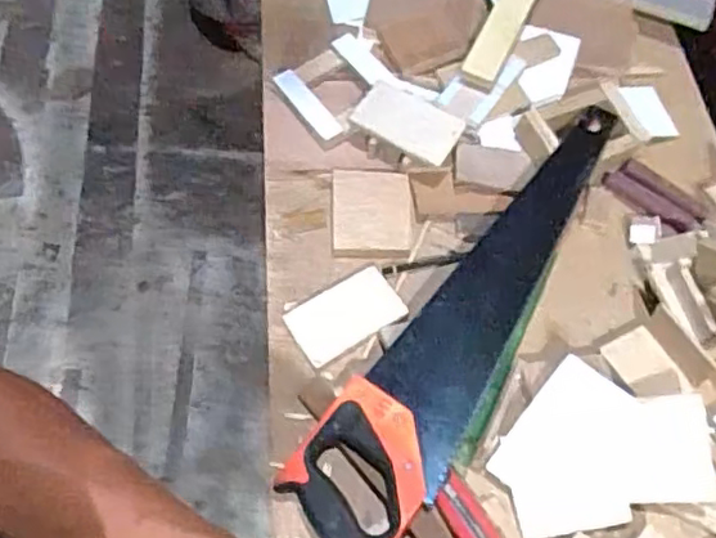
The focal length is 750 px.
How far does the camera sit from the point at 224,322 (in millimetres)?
1543

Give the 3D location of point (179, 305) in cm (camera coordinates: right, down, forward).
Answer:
(-37.3, 7.6, 155.6)

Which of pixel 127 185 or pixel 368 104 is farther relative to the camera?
pixel 127 185

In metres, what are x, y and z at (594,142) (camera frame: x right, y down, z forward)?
(0.246, -0.132, 0.790)

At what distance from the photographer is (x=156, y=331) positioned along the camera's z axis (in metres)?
1.528

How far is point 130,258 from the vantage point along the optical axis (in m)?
1.607

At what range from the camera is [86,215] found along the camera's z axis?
65.01 inches

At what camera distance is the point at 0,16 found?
1839 mm

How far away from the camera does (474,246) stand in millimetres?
770

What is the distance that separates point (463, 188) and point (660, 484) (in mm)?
339

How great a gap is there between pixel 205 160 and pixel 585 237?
43.68 inches

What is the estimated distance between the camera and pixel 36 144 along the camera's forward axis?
171.1 cm

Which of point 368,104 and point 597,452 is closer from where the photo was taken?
point 597,452

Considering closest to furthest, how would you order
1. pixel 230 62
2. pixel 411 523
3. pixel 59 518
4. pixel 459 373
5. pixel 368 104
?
pixel 59 518, pixel 411 523, pixel 459 373, pixel 368 104, pixel 230 62

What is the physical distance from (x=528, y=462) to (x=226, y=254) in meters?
1.071

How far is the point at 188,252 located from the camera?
1.615 metres

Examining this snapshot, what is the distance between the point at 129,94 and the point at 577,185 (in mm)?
1308

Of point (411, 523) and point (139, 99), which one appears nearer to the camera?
point (411, 523)

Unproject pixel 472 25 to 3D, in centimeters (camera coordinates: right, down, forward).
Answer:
(13.0, -27.8, 86.2)

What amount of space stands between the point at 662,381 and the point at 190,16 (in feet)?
5.092

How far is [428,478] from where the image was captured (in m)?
0.636

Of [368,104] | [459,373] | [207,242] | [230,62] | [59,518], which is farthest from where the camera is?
[230,62]

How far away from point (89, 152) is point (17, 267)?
1.004 feet
